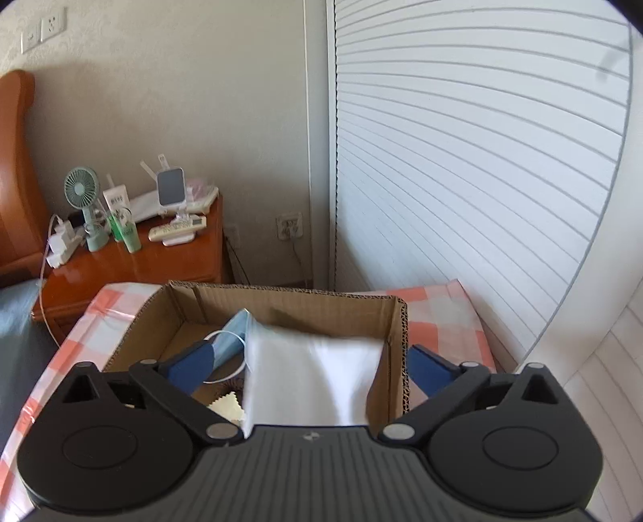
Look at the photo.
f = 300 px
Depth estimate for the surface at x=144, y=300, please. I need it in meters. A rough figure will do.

~0.38 meters.

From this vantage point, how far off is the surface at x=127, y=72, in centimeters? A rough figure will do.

~54 centimeters.

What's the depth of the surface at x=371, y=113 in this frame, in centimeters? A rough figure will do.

~53 centimeters.

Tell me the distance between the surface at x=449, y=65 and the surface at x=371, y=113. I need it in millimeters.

~262 millimeters.

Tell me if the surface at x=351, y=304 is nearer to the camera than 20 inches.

Yes.

